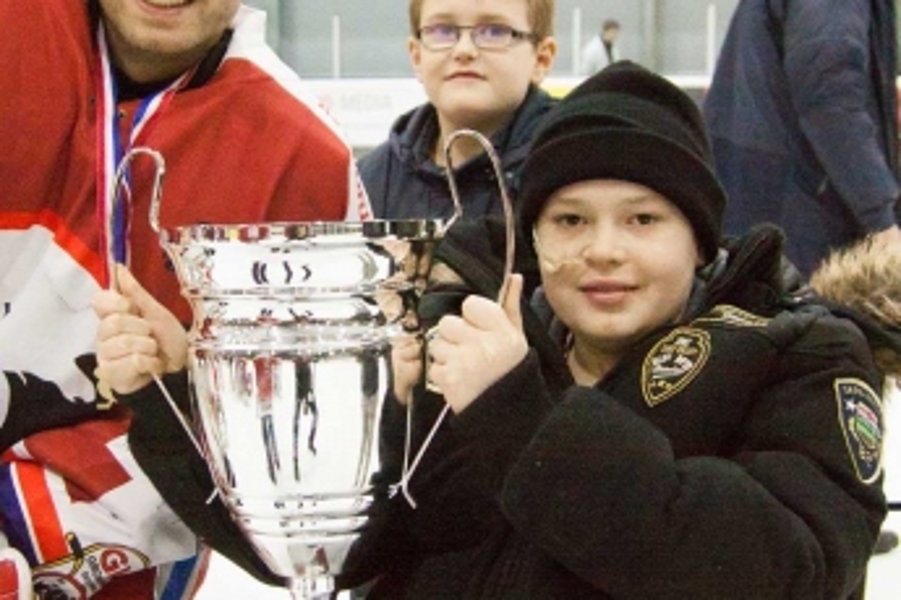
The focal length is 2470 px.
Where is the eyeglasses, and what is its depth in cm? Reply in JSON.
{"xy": [476, 32], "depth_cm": 277.7}
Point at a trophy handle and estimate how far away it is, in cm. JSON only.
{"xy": [158, 233], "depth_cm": 189.3}
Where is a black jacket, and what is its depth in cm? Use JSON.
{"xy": [622, 543], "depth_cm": 181.6}
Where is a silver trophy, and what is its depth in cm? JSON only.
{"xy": [306, 502], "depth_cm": 186.3}
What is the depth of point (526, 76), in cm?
278.1
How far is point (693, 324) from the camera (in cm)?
199.4
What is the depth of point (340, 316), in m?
1.830
